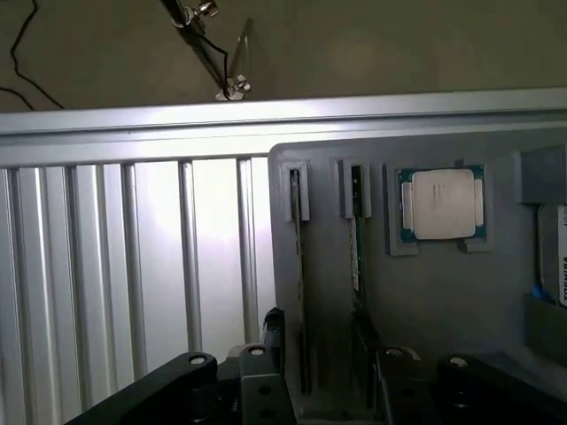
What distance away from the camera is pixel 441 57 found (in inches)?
43.13

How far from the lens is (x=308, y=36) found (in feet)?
3.60

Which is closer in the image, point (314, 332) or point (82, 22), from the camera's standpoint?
point (314, 332)

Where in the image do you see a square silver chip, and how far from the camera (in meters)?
(442, 204), 0.208 meters

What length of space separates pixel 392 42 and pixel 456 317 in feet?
3.59

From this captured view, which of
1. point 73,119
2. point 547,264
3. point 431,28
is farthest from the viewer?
point 431,28

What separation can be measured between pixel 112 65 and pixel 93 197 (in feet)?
3.62

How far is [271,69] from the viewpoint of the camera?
1099mm

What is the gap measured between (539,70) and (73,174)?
4.421ft

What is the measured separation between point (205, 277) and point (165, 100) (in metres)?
1.04

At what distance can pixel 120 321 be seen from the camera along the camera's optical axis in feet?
0.79

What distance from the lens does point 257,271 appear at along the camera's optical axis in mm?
239

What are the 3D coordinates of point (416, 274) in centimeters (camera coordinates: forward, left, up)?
(22.3, -8.6, -3.8)

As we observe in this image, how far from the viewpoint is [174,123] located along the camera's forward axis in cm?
23.2

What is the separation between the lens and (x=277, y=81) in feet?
3.61

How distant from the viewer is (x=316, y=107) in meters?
0.23

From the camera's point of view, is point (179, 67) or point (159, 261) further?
point (179, 67)

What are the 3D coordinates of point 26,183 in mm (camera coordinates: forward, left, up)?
(238, 178, 23)

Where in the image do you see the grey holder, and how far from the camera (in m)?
[443,302], 0.224 m
